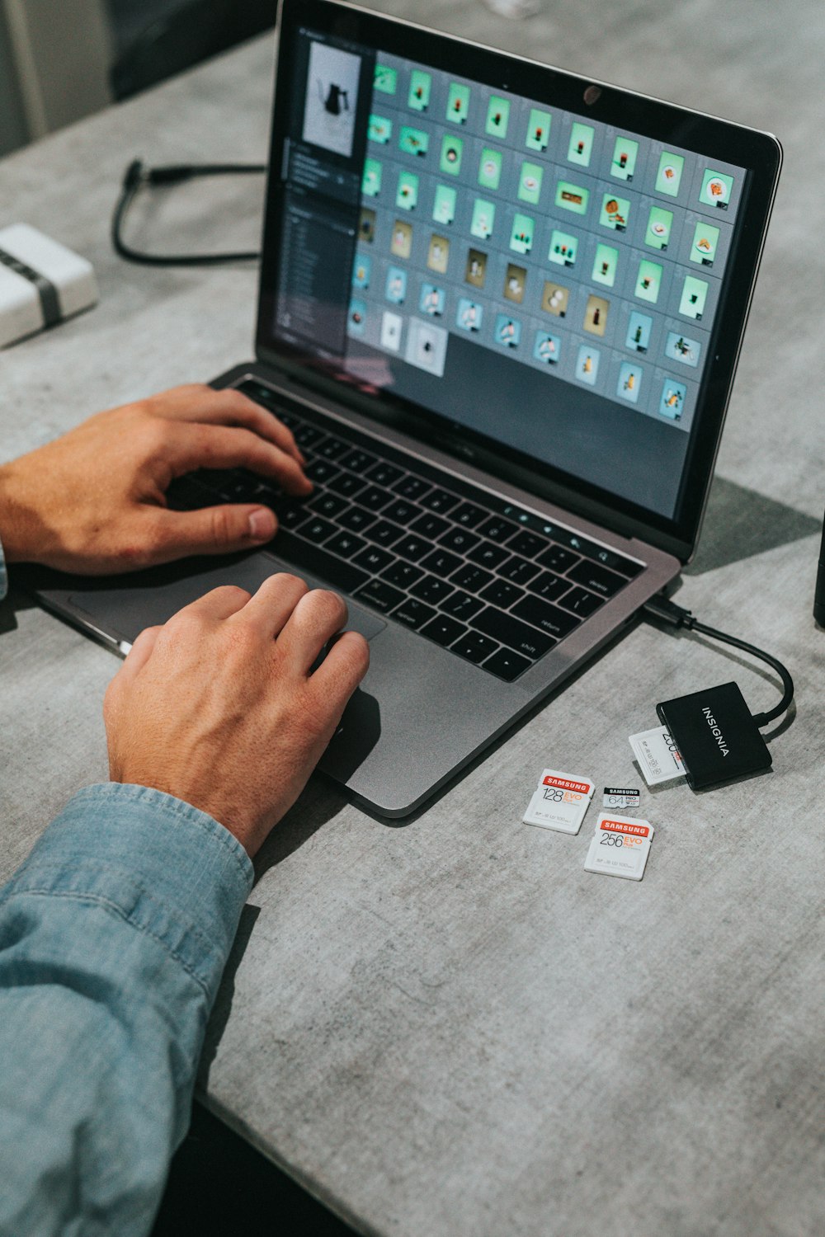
[request] Who's closer to the camera, the black cable at column 168, row 178 or the rolled sleeve at column 146, row 870?
[reply] The rolled sleeve
